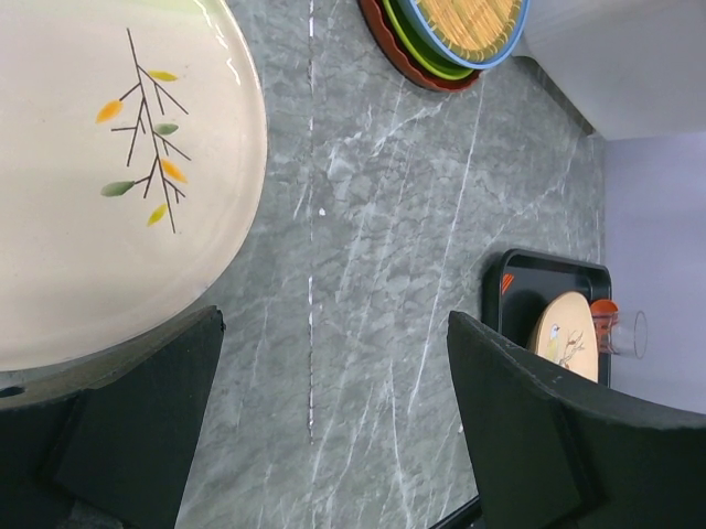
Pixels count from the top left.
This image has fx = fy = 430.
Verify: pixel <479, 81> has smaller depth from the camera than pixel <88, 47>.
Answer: no
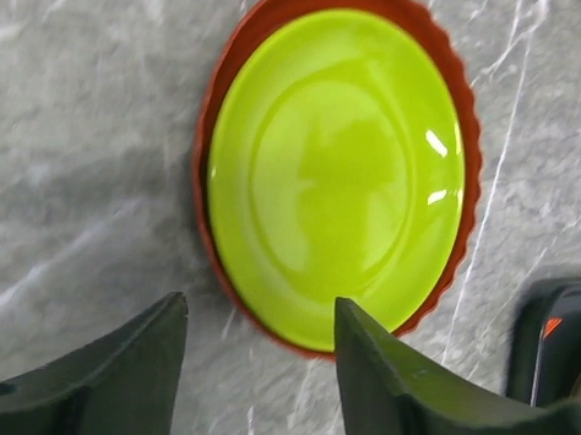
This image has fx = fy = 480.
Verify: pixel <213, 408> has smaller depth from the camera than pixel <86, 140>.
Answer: no
